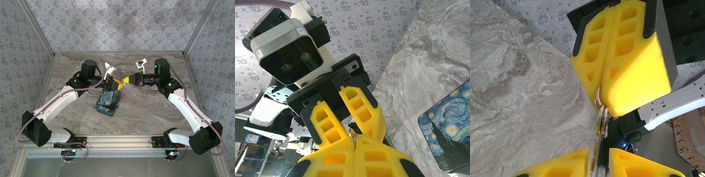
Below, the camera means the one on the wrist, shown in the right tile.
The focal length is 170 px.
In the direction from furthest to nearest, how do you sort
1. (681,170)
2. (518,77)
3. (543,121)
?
(681,170)
(518,77)
(543,121)

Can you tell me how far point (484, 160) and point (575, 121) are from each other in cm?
24.5

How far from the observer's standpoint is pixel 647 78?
0.257ft

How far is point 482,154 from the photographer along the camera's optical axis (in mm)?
323

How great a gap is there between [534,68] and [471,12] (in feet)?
0.804

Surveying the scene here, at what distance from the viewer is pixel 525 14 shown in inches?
26.87

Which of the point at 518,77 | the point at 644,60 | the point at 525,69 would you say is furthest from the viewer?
the point at 525,69

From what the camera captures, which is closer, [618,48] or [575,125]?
[618,48]

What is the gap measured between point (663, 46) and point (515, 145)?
0.373 metres

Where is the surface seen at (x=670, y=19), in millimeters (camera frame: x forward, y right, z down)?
(119, 60, -50)

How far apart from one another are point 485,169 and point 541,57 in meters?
0.377

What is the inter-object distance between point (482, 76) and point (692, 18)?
1.473 feet

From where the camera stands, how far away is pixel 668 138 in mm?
760

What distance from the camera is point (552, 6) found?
2.107 ft

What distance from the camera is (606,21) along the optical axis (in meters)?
0.099

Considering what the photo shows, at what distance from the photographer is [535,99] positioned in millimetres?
469

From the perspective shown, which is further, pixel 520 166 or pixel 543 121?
pixel 543 121

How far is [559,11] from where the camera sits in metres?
0.648

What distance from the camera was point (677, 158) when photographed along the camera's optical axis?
707mm

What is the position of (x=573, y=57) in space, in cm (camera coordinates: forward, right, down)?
(10.0, -0.8, -1.8)

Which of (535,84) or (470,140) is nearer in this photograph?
(470,140)

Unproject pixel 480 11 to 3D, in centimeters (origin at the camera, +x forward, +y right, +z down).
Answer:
(55.0, -33.5, -24.0)

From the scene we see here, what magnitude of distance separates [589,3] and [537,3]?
1.999ft
